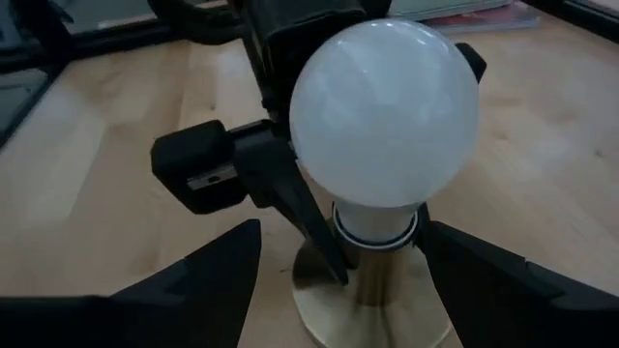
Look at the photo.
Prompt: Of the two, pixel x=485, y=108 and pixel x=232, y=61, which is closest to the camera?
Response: pixel x=485, y=108

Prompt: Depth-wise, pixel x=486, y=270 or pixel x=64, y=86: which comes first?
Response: pixel x=486, y=270

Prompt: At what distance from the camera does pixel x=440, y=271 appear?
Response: 9.4 centimetres

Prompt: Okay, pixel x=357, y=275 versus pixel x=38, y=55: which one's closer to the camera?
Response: pixel x=357, y=275

